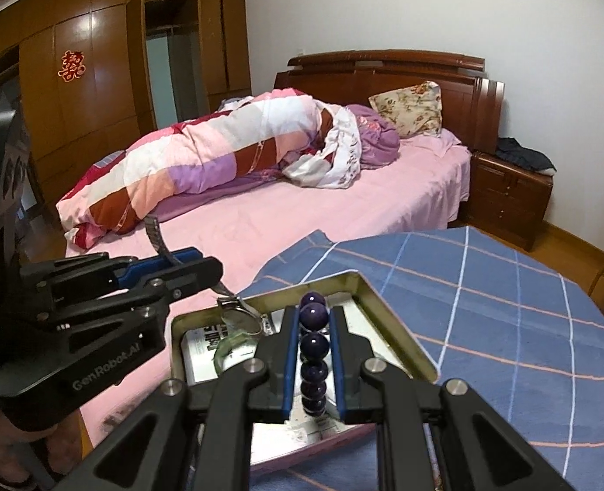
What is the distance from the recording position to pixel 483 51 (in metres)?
1.10

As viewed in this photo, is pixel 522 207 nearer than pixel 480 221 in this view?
Yes

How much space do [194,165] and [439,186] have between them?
0.94 meters

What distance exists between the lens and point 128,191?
0.71 m

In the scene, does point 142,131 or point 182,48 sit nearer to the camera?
point 142,131

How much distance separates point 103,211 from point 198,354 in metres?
0.74

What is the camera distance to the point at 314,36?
1.93 metres

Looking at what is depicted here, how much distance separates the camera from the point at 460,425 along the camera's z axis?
0.05 m

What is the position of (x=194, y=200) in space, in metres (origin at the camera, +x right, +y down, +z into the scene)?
(-0.365, -0.153, 0.849)

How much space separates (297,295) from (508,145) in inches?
69.05

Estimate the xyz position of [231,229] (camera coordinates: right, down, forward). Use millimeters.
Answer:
(-196, -45, 727)

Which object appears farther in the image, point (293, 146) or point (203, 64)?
point (203, 64)

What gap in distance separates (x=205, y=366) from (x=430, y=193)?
0.97 meters

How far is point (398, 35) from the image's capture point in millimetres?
1441

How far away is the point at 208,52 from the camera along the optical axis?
2178mm

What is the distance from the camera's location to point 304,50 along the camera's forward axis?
2081mm

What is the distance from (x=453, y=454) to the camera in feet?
0.14
